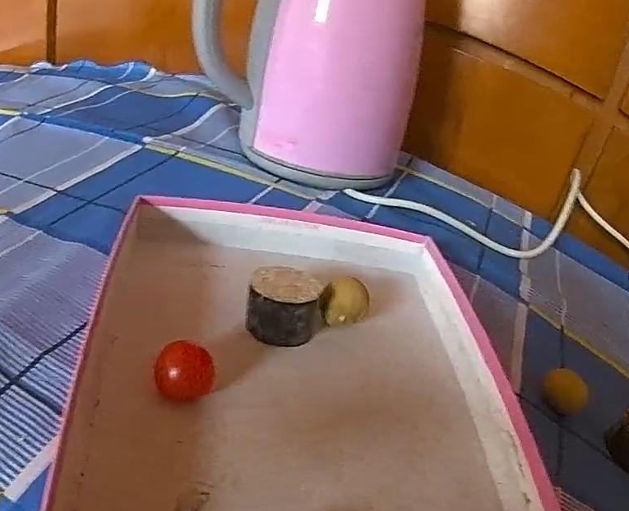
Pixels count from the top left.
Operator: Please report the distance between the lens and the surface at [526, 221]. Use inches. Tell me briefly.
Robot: Somewhere near 19.4 inches.
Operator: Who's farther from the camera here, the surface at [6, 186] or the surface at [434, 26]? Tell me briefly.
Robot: My answer is the surface at [434, 26].
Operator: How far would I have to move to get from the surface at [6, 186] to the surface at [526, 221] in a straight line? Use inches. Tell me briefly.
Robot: I get 18.6 inches.
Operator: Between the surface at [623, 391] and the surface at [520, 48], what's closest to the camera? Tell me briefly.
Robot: The surface at [623, 391], I think.
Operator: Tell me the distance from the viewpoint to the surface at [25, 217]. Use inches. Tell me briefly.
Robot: Roughly 12.0 inches from the viewpoint.
